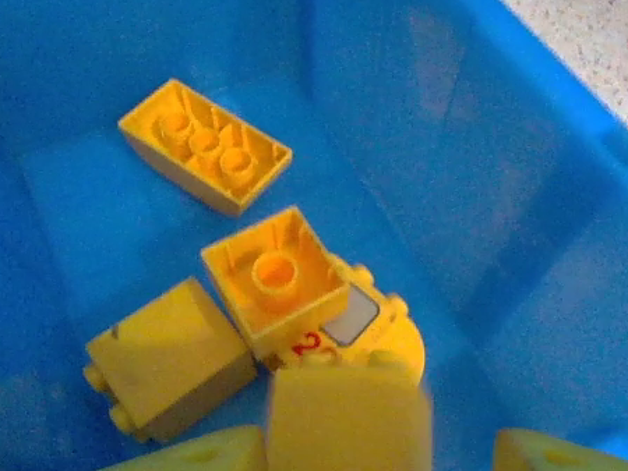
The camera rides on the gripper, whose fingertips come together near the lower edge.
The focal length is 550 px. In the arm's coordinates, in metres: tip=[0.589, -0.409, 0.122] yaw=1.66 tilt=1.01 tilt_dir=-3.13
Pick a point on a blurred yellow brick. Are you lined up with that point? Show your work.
Blurred yellow brick: at (344, 468)
Going straight down, the gripper lands at: (372, 464)
Gap right in the picture ≈ -0.005 m
Gap up in the picture ≈ -0.001 m
Picture right, in the arm's axes = (cos(yaw), sin(yaw)) = (cos(1.66), sin(1.66)) = (-0.089, 0.996)
Picture up, in the arm's axes = (-sin(yaw), cos(yaw)) = (-0.996, -0.089)
Move = gap right * picture right + gap up * picture up = -0.005 * (-0.089, 0.996) + (-0.001) * (-0.996, -0.089) = (0.001, -0.005) m
New position = tip + move = (0.589, -0.409) + (0.001, -0.005) = (0.590, -0.414) m
Length of the move = sqrt(0.001^2 + (-0.005)^2) = 0.005 m
Lined up (within 0.02 m)? 0.005 < 0.02, so yes
